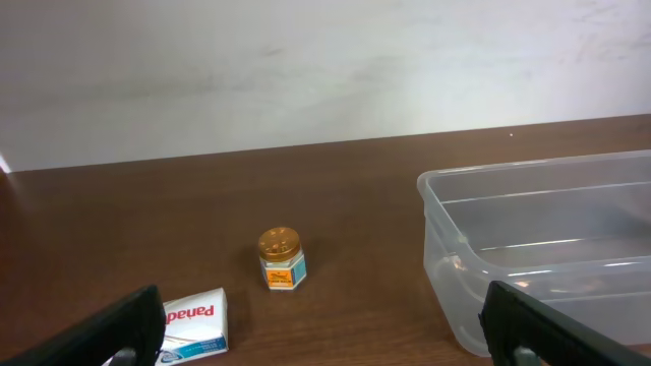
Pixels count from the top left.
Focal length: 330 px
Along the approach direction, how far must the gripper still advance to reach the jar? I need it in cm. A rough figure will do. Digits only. 17
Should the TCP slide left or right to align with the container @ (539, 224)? right
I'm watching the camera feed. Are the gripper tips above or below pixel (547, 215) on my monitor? below
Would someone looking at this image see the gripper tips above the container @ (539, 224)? no
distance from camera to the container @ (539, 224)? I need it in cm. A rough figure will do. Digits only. 33
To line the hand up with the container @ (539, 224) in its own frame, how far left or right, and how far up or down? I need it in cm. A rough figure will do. right: 21, down: 11
